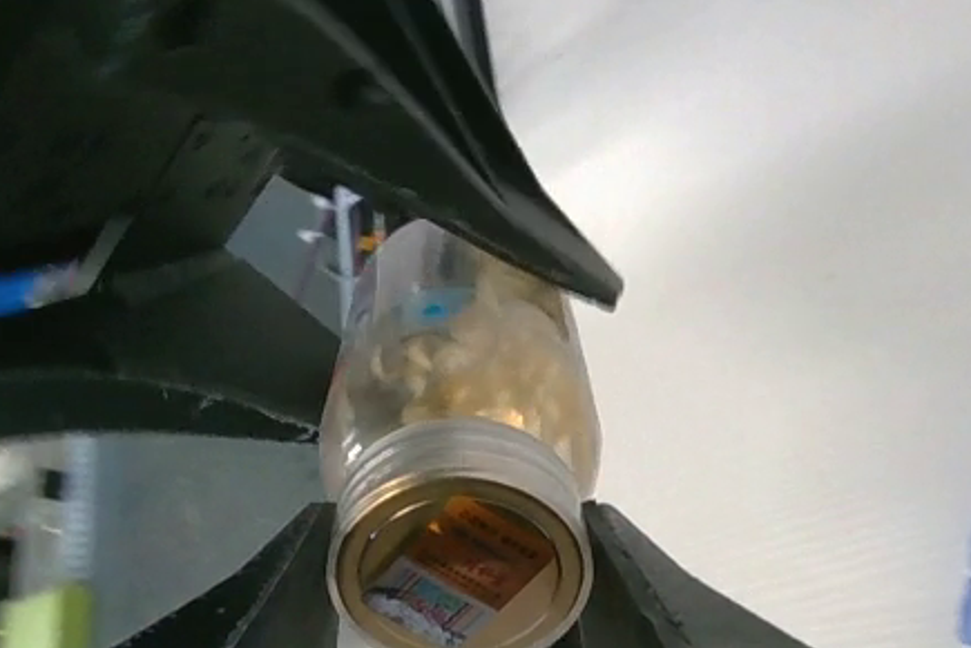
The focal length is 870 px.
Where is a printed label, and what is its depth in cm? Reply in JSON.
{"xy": [469, 561], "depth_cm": 12.7}
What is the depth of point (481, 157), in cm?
16.9
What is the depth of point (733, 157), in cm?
47.5
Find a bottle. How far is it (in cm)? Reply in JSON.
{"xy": [458, 443], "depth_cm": 12.5}
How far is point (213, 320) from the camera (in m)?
0.185
